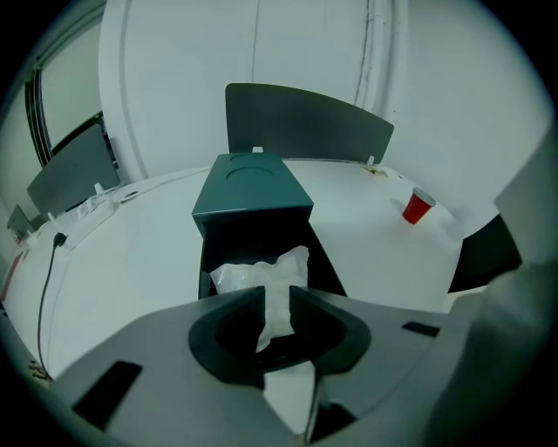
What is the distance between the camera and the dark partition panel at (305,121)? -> 39.0 cm
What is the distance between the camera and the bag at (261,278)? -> 12.2 cm
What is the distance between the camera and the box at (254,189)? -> 18.1 cm
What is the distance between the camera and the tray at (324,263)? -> 13.1 cm
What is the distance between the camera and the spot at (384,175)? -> 54.6 cm
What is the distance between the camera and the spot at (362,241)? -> 21.5 cm
